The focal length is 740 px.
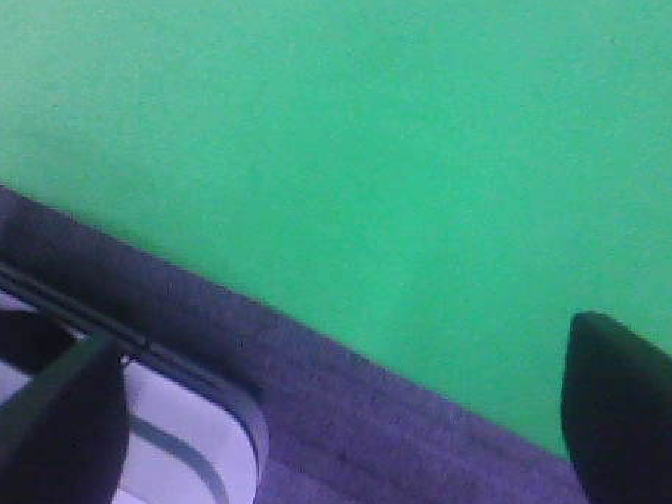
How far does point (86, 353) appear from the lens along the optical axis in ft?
0.358

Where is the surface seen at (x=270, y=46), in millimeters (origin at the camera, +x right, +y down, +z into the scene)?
(-29, -90, 317)

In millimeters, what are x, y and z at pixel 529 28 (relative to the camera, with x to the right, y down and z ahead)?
(84, -96, 315)

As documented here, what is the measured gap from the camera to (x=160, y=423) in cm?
60.8

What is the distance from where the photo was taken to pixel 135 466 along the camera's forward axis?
0.518 metres

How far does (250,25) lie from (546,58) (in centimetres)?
12.9

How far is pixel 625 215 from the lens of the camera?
1.024 ft

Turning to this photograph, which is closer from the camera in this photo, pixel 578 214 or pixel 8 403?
pixel 8 403

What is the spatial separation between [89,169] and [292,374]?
1.781 feet

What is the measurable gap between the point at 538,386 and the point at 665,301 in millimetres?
63

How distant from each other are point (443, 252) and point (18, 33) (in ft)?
0.685

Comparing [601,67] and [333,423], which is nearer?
[601,67]

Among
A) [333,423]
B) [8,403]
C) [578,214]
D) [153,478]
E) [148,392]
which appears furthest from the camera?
[333,423]

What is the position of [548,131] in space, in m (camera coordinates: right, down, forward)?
(0.091, -0.052, 0.314)

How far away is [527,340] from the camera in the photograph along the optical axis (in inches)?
12.25

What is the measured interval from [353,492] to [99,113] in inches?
24.32

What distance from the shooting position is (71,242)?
2.746 ft

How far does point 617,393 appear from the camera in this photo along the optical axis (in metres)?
0.101

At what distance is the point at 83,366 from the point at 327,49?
23.8 centimetres

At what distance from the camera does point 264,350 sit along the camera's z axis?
2.728ft

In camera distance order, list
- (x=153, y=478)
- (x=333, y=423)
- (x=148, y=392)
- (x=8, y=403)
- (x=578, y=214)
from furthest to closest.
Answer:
(x=333, y=423) > (x=148, y=392) > (x=153, y=478) > (x=578, y=214) > (x=8, y=403)

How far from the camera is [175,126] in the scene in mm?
317
